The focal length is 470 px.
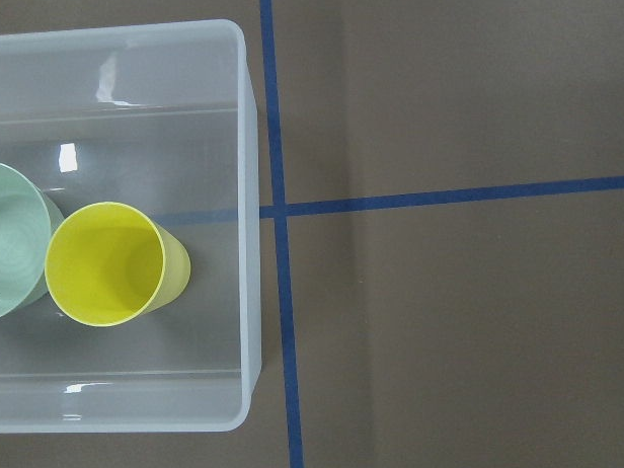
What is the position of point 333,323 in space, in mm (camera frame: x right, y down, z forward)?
(17, 69, 360)

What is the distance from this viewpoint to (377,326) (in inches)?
14.10

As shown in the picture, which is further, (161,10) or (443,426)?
(161,10)

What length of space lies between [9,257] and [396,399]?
32.5cm

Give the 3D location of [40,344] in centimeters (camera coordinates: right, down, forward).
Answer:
(-21.4, 8.7, 36.8)

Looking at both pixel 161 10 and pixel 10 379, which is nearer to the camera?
pixel 10 379

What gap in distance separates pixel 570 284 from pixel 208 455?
0.302 meters

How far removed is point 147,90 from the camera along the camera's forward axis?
366mm

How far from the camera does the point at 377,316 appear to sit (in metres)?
0.359

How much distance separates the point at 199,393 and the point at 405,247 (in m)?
0.189

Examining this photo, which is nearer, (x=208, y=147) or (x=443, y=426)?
(x=443, y=426)

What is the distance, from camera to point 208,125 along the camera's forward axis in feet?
1.252

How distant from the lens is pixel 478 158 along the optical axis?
1.211 feet

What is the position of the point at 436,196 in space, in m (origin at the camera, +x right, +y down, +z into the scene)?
(0.097, -0.030, 0.368)

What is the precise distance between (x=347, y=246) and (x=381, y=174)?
0.206 feet

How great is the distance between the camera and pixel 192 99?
38.1 centimetres

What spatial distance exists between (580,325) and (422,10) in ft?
0.904

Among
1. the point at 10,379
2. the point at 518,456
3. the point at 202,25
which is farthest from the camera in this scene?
the point at 10,379

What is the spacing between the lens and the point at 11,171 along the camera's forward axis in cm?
34.3

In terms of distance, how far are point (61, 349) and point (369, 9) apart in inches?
14.46

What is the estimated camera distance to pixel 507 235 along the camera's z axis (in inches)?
14.24

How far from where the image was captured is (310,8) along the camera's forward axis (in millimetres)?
390

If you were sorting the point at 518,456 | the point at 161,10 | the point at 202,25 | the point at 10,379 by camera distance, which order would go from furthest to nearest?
1. the point at 161,10
2. the point at 10,379
3. the point at 518,456
4. the point at 202,25
